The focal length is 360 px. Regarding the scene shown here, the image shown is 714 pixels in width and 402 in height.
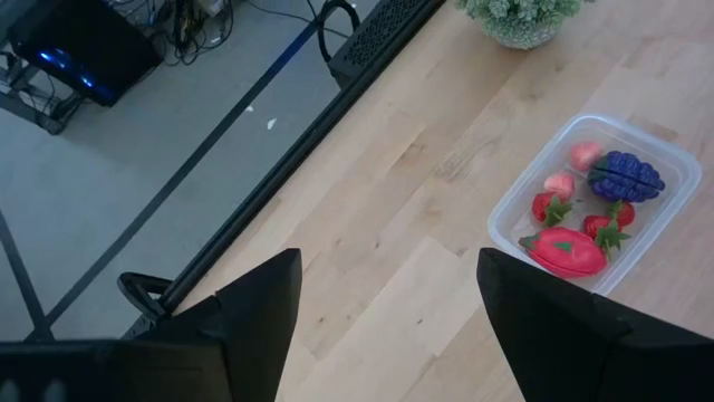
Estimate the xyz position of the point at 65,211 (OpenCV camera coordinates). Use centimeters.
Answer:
(-161.8, 4.2, 195.9)

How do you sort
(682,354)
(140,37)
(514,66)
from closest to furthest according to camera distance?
(682,354), (514,66), (140,37)

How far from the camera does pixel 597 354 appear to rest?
6.1 cm

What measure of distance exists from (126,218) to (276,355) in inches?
80.80

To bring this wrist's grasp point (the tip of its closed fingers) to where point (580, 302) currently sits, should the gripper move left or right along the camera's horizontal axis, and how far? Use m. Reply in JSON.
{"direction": "right", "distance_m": 0.033}

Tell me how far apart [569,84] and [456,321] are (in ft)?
1.034

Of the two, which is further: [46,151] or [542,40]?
[46,151]

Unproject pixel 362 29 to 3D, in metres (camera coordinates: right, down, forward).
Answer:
(0.005, -0.457, 0.942)

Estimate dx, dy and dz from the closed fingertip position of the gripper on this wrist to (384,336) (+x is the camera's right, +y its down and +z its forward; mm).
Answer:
(17, 129, 294)

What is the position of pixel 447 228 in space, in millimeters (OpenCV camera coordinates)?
(103, 28, 423)

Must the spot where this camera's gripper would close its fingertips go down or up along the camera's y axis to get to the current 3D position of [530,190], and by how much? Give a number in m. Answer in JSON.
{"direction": "up", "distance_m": 0.034}

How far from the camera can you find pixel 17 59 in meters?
2.100

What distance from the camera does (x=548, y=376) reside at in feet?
0.244

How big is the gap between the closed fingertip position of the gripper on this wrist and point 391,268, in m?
0.324

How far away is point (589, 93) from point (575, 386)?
45.9 centimetres

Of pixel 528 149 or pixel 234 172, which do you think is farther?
pixel 234 172

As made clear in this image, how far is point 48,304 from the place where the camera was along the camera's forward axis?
175.5 centimetres

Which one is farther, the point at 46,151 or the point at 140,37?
the point at 46,151

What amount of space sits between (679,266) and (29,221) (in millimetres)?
2750

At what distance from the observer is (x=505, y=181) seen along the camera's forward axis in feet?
1.382

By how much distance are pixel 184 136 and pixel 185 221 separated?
485 millimetres

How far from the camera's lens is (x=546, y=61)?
1.497 feet

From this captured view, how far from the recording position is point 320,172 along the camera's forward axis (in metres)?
0.502

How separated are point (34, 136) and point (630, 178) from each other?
3.090 meters

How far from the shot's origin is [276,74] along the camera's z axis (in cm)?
179.7

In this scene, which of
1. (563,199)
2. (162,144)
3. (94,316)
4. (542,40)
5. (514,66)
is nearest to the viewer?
(563,199)

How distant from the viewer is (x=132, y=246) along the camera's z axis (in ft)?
5.619
